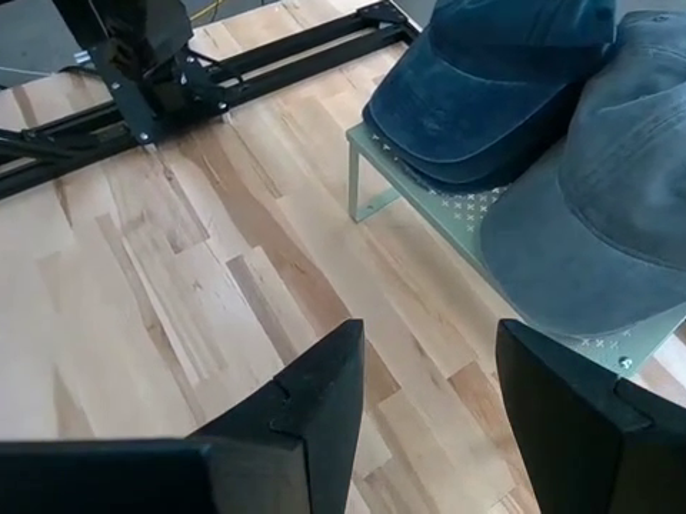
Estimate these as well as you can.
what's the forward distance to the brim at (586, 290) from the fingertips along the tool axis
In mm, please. 195 mm.
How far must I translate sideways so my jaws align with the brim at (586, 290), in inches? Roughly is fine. Right by 5 in.
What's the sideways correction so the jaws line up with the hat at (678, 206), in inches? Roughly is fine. Right by 6 in.
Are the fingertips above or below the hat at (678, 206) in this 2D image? Below.
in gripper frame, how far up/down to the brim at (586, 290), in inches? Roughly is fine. Down by 3 in.
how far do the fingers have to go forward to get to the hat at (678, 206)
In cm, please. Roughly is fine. 18 cm.
